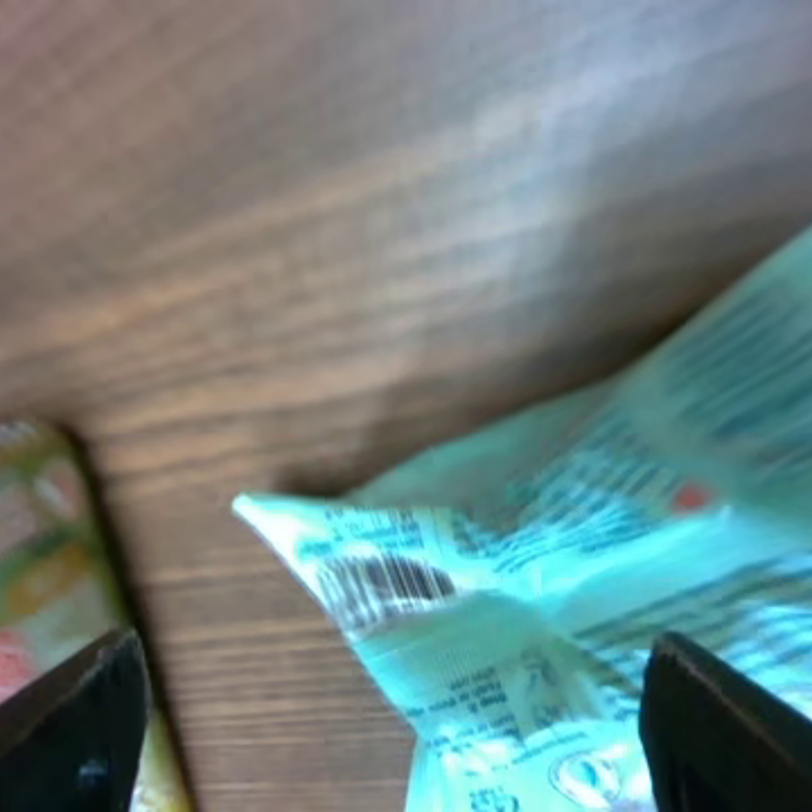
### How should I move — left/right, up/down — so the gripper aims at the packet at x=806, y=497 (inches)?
Move the gripper 2.4 inches to the right and 0.6 inches up.

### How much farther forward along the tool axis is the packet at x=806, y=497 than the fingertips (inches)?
The packet at x=806, y=497: 0.7 inches.

